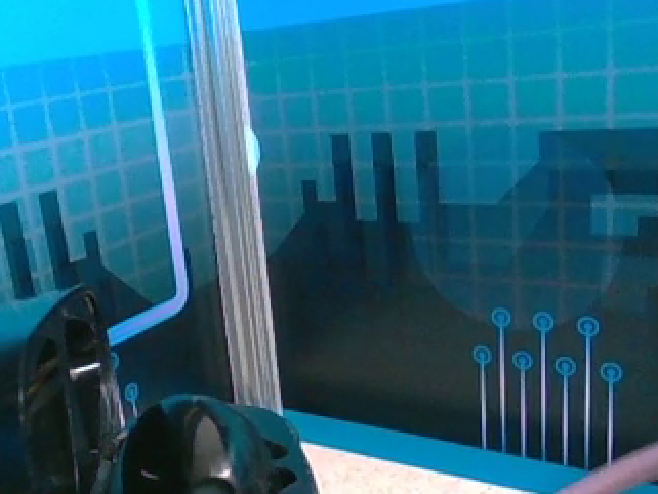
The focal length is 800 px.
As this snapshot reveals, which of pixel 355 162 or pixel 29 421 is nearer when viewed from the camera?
pixel 29 421

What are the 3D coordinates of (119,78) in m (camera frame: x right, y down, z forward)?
(-0.192, -0.155, 0.717)

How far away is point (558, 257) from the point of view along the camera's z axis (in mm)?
710

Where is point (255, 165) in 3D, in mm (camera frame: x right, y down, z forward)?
(-78, -85, 835)

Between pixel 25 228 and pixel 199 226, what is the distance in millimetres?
224

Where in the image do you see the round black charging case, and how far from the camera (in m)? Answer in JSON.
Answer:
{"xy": [201, 484], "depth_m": 0.057}

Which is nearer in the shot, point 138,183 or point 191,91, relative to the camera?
point 138,183

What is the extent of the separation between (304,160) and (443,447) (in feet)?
1.03

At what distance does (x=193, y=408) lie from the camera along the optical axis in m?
0.06

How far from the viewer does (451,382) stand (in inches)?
31.20

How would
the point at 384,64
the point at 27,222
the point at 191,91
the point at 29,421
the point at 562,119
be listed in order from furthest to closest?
the point at 191,91 → the point at 384,64 → the point at 562,119 → the point at 27,222 → the point at 29,421

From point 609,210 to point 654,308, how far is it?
0.284ft

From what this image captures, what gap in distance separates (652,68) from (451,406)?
352mm

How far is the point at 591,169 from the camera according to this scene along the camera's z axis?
678 mm

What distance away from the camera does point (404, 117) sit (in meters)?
0.74

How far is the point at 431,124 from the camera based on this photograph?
0.73 metres

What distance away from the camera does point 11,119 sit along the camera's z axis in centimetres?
61.5

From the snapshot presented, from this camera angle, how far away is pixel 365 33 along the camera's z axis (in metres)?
0.74
